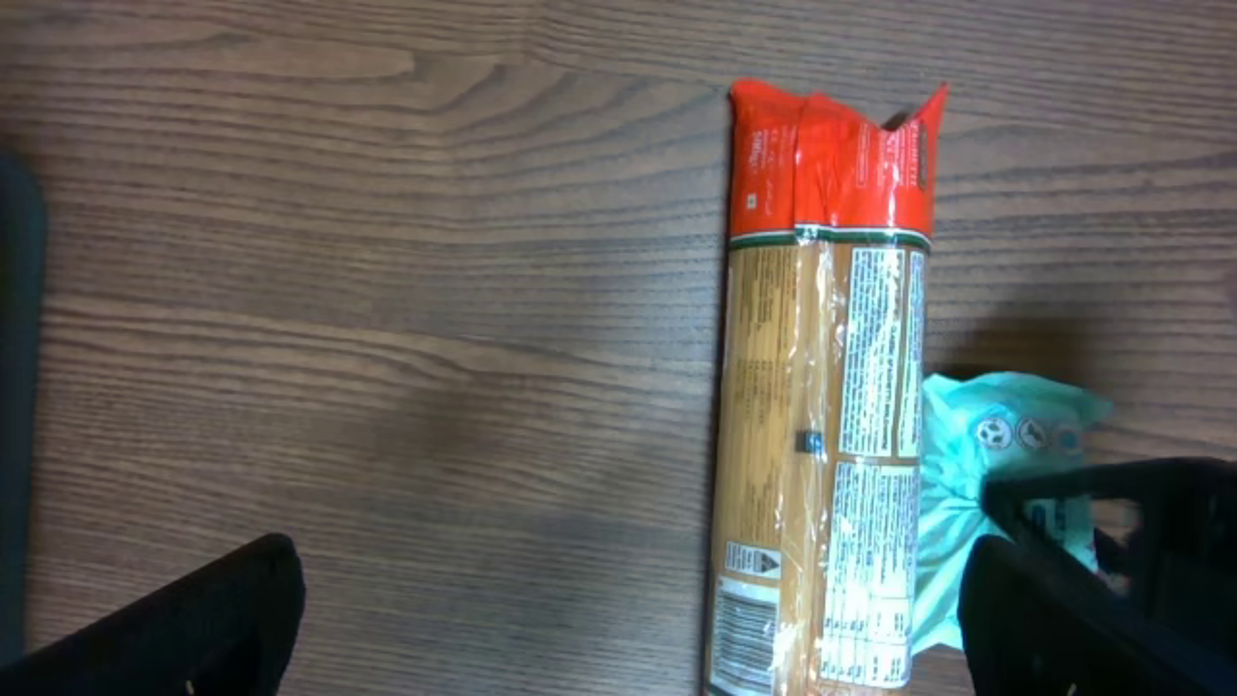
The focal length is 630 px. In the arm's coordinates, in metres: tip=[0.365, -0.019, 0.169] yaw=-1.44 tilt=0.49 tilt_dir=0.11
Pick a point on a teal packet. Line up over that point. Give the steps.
Teal packet: pixel (1007, 422)
Going straight down, the gripper lands at: (615, 439)
Offset right in the image ≈ 0.155 m
Offset up in the image ≈ 0.010 m
Image right, in the arm's axes = (cos(yaw), sin(yaw)) = (cos(-1.44), sin(-1.44)) = (0.130, -0.991)
Image up, in the arm's axes = (-sin(yaw), cos(yaw)) = (0.991, 0.130)
Move = offset right × image right + offset up × image up = 0.155 × (0.130, -0.991) + 0.010 × (0.991, 0.130) = (0.030, -0.152) m
Goal = tip + move = (0.365, -0.019) + (0.030, -0.152) = (0.395, -0.171) m
Length of the move = √(0.030² + (-0.152)²) = 0.155 m
Lined up already (within 0.02 m)? 0.155 ≥ 0.02, so no
